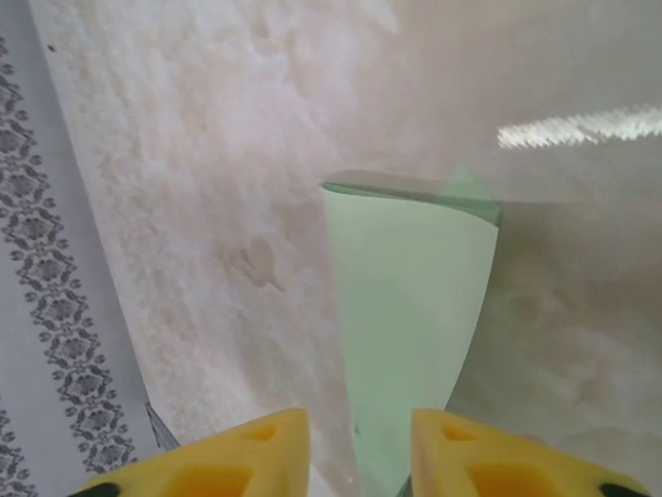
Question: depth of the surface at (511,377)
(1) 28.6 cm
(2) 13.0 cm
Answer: (2) 13.0 cm

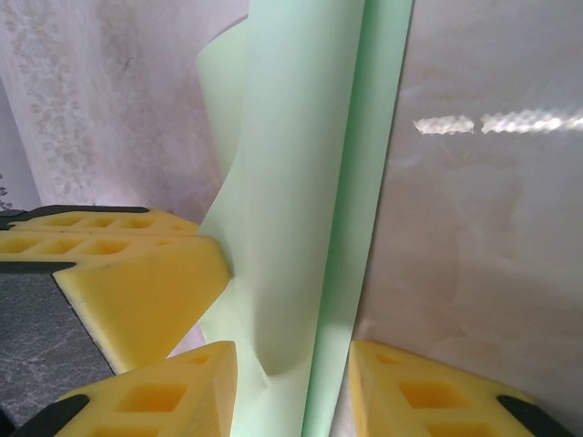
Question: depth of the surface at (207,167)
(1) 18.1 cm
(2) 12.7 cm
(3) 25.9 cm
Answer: (2) 12.7 cm

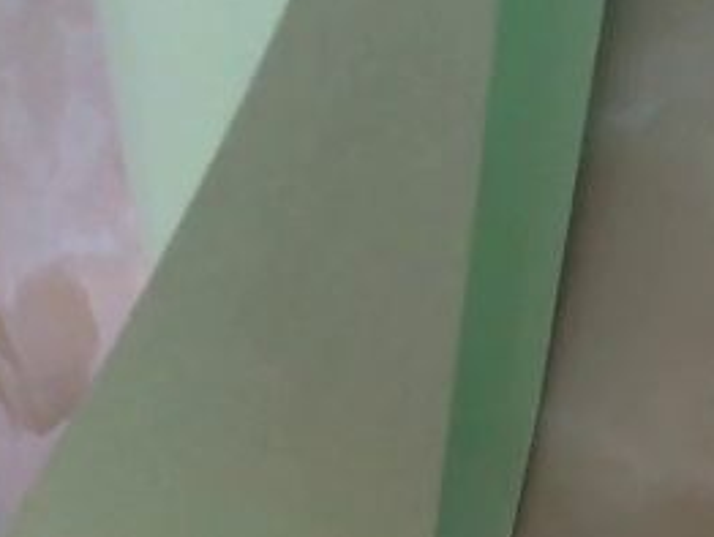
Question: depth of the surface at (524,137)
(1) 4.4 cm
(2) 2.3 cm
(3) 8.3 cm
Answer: (3) 8.3 cm

